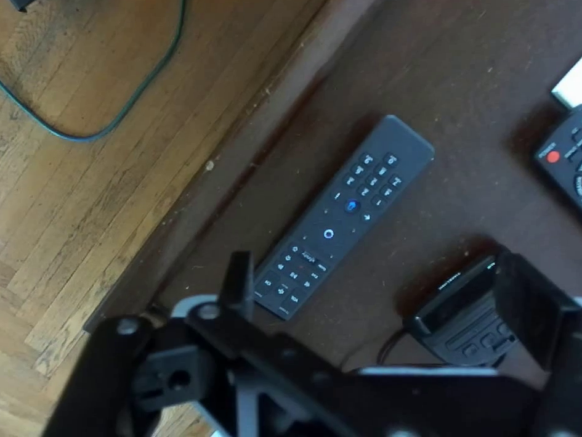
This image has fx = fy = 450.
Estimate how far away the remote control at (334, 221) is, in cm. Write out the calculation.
Real size ≈ 17.2 cm
Endpoints: (261, 305), (414, 131)
Size in the image = √((414 - 261)² + (305 - 131)²) = 232 px
Distance from the camera = focal length · real size / size in the image = 450 · 17.2 / 232 = 33.4 cm
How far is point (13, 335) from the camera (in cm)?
112.9
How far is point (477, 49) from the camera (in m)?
0.316
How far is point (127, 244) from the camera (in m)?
1.064
